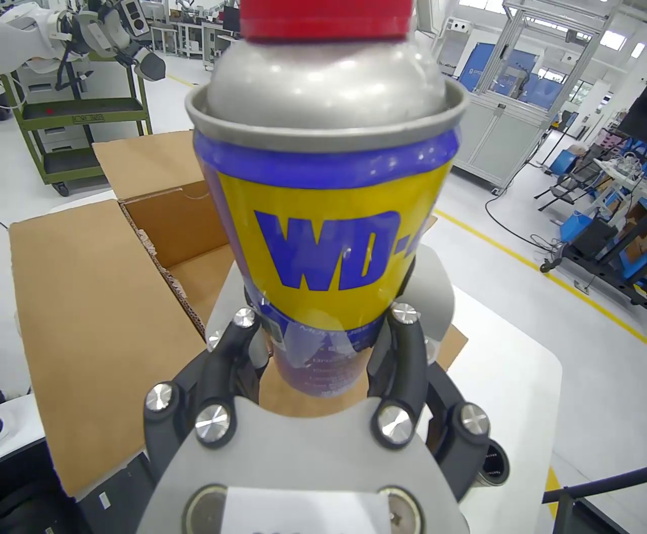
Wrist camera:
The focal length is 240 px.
Depth estimate for the spray can seen at column 328, row 202, please. (in cm) A rough figure will do. Number only.

5

Give the depth of the green cart seen at column 76, row 132 relative to the camera. (in cm) A rough figure will do. Number only.

157

Distance of the surface at column 475, row 294 from the lens, in cm? A rough figure will do. Number only.

150

How much more distant from the viewpoint is the surface at column 140, row 396 than the surface at column 464, row 440, in cm? A rough figure will do. Number only.

11

Is the surface at column 512, row 109 nearer the camera than the surface at column 112, row 150, or is it the reverse?

surface at column 112, row 150

Pick the nearer of the surface at column 496, row 223 and the surface at column 148, row 148.

surface at column 148, row 148

Measure the straight-line distance from the green cart seen at column 76, row 132 to the spray can seen at column 328, row 202. (in cm) A rough figure will do. Number only.

243

